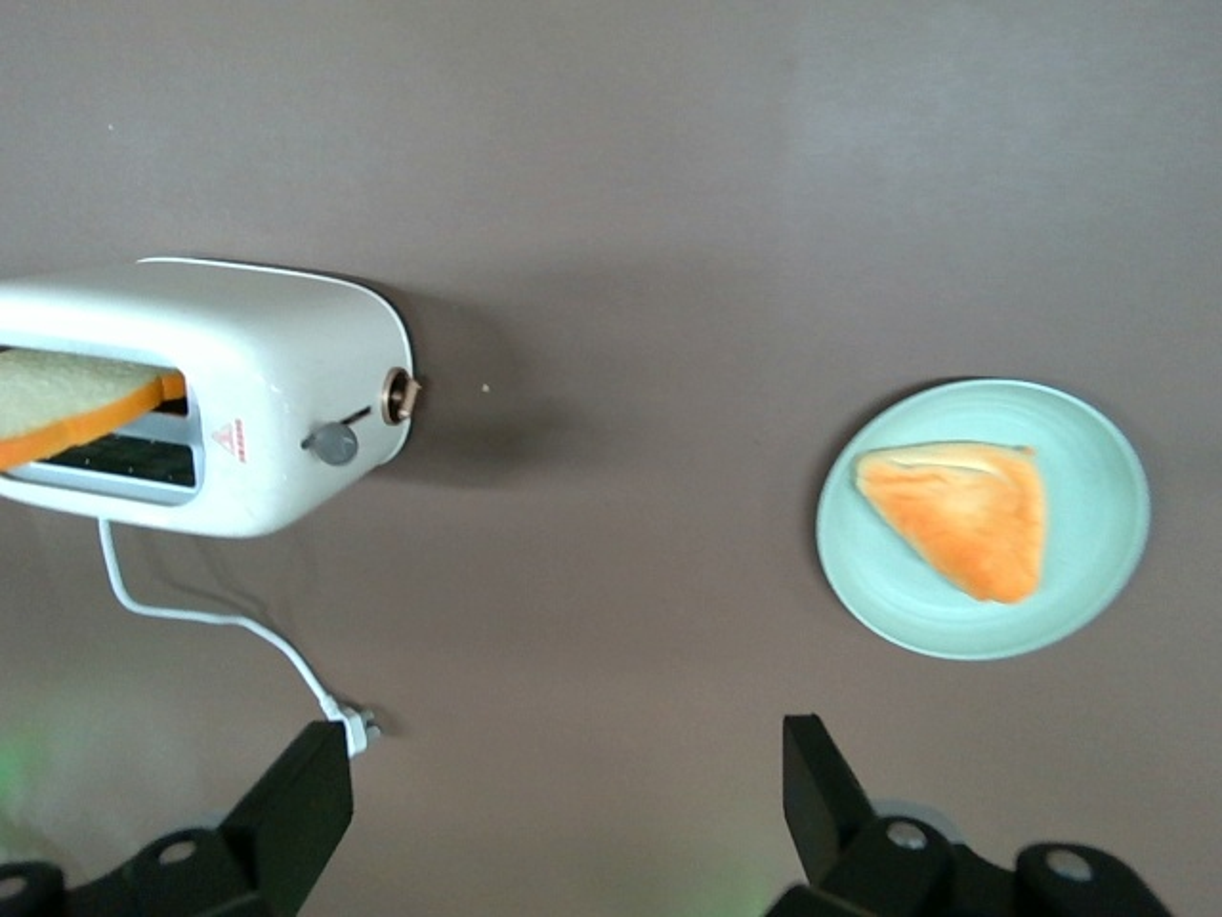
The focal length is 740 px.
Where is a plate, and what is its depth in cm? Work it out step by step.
Position in the image: (1096, 488)
Opposite edges: (818, 518), (1148, 518)
Apparent size = 1148 - 818 = 330 px
Physical size ≈ 20.4 cm
Distance from the camera = focal length · physical size / apparent size = 740 · 20.4 / 330 = 45.7 cm
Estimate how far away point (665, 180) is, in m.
0.458
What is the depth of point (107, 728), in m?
0.706
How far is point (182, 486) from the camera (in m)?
0.410
